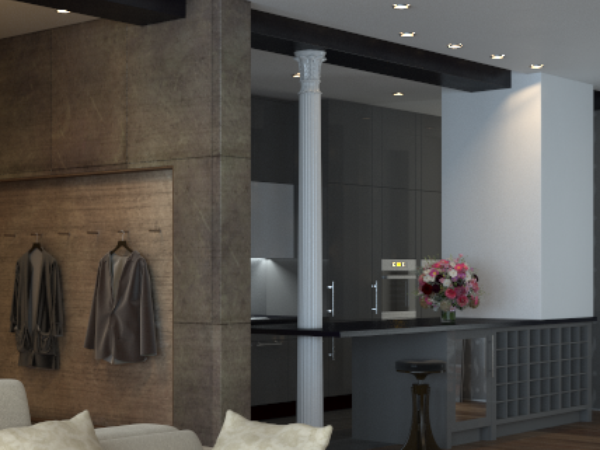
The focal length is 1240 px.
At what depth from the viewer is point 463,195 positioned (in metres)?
10.9

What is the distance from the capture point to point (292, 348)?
11.4 m

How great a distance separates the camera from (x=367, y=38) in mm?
9082

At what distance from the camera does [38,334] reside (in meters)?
8.51

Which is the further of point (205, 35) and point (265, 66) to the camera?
point (265, 66)

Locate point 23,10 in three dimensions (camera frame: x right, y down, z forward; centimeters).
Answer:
(-176, -136, 792)

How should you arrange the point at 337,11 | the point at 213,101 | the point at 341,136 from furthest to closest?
1. the point at 341,136
2. the point at 337,11
3. the point at 213,101

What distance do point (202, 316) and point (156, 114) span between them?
4.33 feet

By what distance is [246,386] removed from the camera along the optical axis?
7558 mm

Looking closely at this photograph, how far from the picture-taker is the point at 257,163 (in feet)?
38.4

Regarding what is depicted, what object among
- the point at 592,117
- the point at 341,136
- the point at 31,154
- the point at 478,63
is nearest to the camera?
the point at 31,154

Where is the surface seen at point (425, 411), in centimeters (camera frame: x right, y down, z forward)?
(90, 134, 893)

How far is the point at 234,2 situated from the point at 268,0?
225 millimetres

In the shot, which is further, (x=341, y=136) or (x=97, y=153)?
(x=341, y=136)

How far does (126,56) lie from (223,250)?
4.93 feet

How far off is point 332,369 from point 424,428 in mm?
3033

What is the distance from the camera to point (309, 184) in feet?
28.8

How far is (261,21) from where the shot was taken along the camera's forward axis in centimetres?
819

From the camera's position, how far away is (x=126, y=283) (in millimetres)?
7937

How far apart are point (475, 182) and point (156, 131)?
3.87 m

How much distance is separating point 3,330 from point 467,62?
423cm

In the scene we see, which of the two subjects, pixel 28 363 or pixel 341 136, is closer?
pixel 28 363

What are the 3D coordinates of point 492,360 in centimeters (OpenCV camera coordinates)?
(152, 107, 979)
